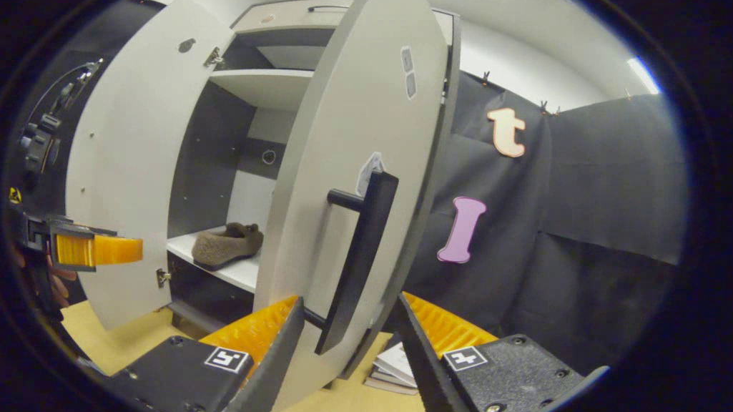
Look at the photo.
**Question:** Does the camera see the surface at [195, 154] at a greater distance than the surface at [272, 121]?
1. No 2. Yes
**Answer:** 1

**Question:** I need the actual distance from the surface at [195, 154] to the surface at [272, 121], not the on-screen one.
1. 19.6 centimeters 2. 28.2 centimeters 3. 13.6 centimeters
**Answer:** 2

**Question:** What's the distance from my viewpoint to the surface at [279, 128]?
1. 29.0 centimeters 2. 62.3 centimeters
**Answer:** 2

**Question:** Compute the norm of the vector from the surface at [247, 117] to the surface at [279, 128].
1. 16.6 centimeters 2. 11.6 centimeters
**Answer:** 2

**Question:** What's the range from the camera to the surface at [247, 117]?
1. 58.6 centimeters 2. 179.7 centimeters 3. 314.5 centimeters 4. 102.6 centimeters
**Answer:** 1

